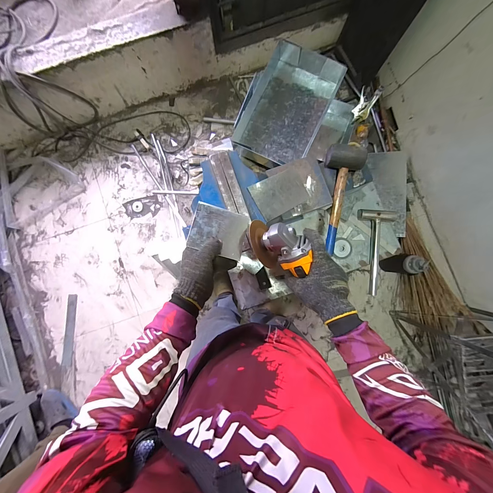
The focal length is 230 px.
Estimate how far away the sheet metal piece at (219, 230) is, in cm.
46.9
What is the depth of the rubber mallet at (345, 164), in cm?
65.8
